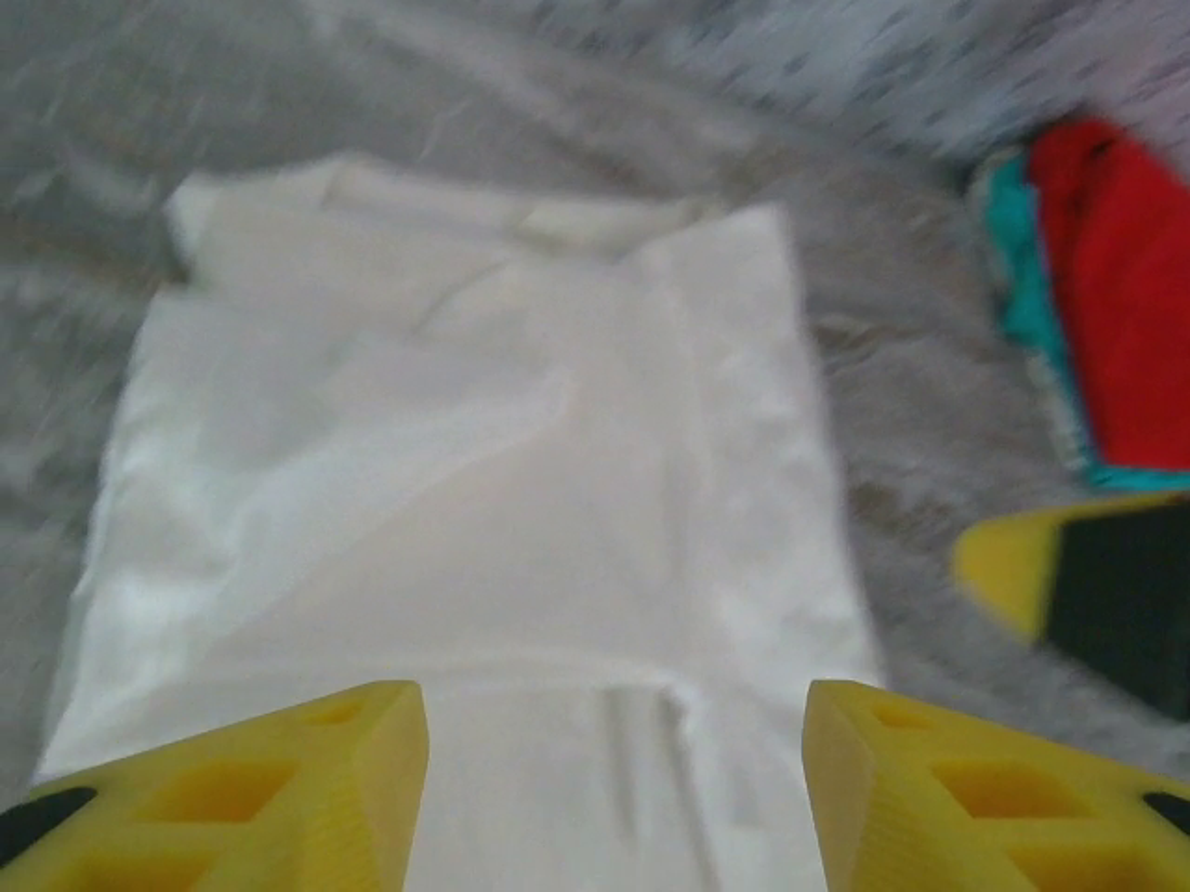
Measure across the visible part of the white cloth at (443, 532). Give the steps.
True span ≈ 26.5 cm
Edge pixels: (103, 493), (853, 579)
Span in pixels = √((853 - 103)² + (579 - 493)²) = 755 px
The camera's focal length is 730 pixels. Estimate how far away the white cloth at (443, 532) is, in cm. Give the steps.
Depth = focal length × true span / span in pixels = 730 × 26.5 / 755 = 25.6 cm
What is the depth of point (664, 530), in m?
0.281
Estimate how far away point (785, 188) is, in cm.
39.6
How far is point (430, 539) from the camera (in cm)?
24.9
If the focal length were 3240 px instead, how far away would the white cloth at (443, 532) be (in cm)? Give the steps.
Depth = focal length × true span / span in pixels = 3240 × 26.5 / 755 = 113.7 cm
